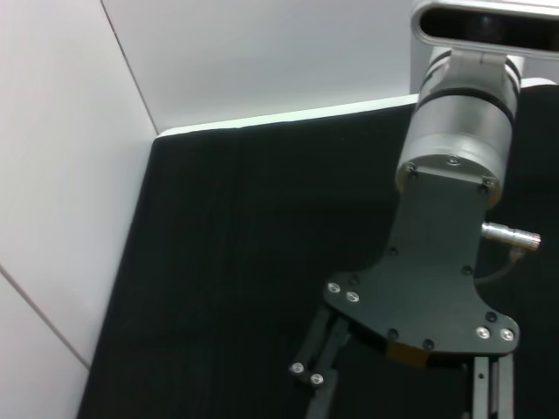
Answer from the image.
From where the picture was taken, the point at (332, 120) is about 79.4 centimetres away.
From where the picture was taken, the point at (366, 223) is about 64.7 centimetres away.
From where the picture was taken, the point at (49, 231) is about 53.2 centimetres away.
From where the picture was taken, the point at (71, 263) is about 56.5 centimetres away.
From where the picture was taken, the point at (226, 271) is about 63.3 centimetres away.
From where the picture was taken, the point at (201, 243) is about 67.1 centimetres away.
